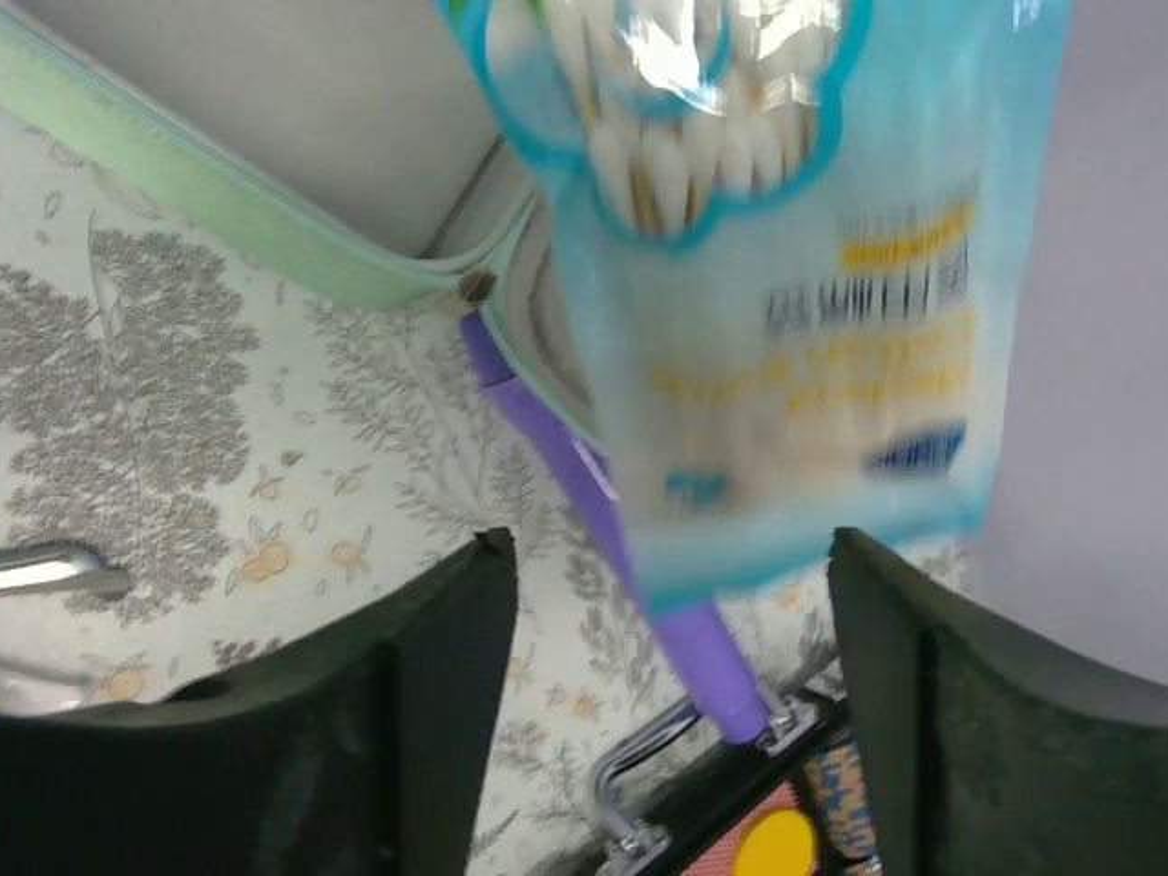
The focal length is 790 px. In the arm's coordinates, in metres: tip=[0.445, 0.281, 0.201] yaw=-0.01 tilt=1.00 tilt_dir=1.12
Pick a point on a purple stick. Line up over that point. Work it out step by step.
Purple stick: at (688, 630)
Going straight down, the gripper lands at: (404, 491)
Gap right in the picture ≈ 0.114 m
Gap up in the picture ≈ -0.064 m
Picture right, in the arm's axes = (cos(yaw), sin(yaw)) = (cos(-0.01), sin(-0.01)) = (1.000, -0.010)
Picture up, in the arm's axes = (-sin(yaw), cos(yaw)) = (0.010, 1.000)
Move = gap right · picture right + gap up · picture up = 0.114 · (1.000, -0.010) + (-0.064) · (0.010, 1.000) = (0.113, -0.065) m
New position = tip + move = (0.445, 0.281) + (0.113, -0.065) = (0.558, 0.216) m
Length of the move = √(0.113² + (-0.065)²) = 0.130 m
Lined up before the move (within 0.02 m)? 0.130 ≥ 0.02, so no
